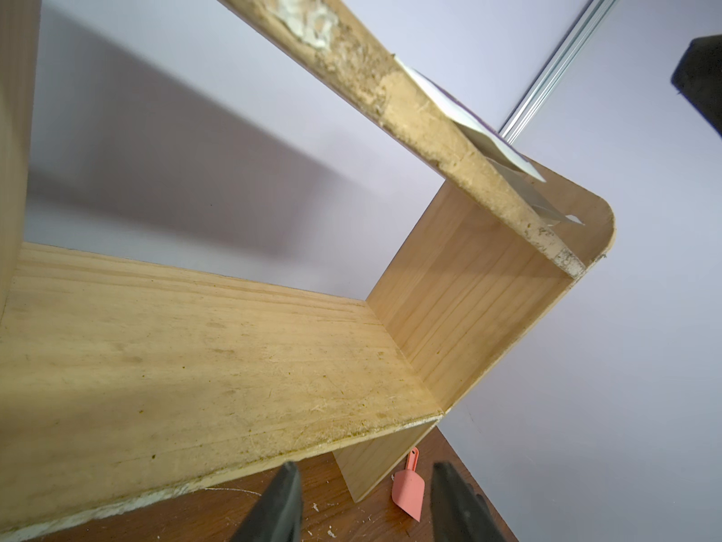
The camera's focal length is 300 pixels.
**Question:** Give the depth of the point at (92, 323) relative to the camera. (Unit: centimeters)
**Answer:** 20.9 centimeters.

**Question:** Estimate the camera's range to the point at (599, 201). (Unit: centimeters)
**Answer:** 28.1 centimeters.

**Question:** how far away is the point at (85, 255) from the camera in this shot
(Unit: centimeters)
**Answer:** 25.1 centimeters.

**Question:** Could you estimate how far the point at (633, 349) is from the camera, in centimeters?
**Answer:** 52.0 centimeters.

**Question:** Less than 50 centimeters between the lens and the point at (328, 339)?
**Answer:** Yes.

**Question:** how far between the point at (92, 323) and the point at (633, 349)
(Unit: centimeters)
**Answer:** 73.8 centimeters.

